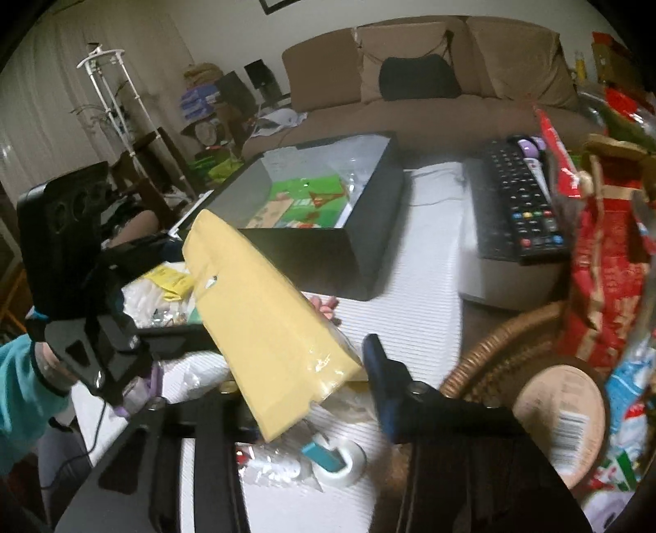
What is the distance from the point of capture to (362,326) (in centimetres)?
28.8

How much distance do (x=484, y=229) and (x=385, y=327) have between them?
153 millimetres

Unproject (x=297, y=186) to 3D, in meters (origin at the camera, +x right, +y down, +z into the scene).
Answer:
(-0.058, -0.193, 0.551)

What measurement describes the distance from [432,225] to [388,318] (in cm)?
17.3

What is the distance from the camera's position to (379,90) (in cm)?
102.8

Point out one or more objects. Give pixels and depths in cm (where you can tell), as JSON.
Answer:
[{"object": "yellow card header", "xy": [267, 320]}, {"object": "remote", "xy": [521, 197], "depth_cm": 16.8}, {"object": "wicker basket", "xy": [492, 353], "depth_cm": 15.1}]

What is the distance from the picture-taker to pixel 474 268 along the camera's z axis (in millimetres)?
213

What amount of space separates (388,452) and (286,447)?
4.02 inches

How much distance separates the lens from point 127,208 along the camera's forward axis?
100.4 centimetres

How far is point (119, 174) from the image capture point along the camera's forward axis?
121.8 cm

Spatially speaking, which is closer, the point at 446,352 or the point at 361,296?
the point at 446,352

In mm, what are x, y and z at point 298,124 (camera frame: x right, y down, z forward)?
(-123, -747, 1127)

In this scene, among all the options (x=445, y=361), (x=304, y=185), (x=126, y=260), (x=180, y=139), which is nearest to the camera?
(x=126, y=260)

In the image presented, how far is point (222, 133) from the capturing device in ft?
5.413

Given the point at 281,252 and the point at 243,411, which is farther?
the point at 281,252

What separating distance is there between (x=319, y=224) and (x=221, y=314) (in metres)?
0.361

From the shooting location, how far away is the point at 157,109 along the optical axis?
1380mm

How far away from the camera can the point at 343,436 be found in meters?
0.207
